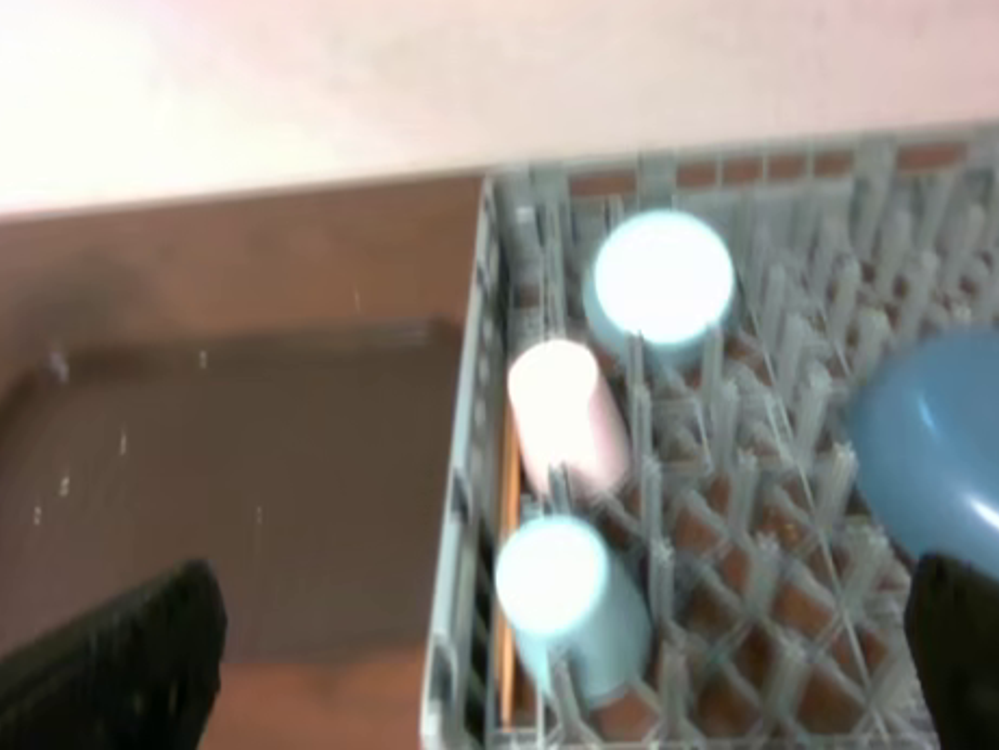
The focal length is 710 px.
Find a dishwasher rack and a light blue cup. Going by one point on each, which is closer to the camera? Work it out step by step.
Dishwasher rack: at (913, 233), depth ≈ 59.7 cm
Light blue cup: at (571, 601), depth ≈ 31.5 cm
Compare the depths: 31.5 < 59.7
Answer: light blue cup
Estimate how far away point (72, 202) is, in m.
0.845
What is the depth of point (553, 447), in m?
0.425
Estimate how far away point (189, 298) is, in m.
0.694
